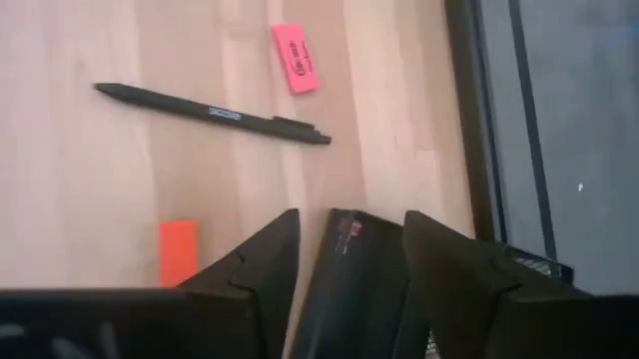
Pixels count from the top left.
Okay, and how long is the pink eraser at x=297, y=58? Answer: 49 millimetres
What's the z-distance of the held pen at x=215, y=113 from the camera? Answer: 200 millimetres
Tell me how far into the scene the orange eraser at x=178, y=252 sits, measured from the camera. Answer: 191 millimetres
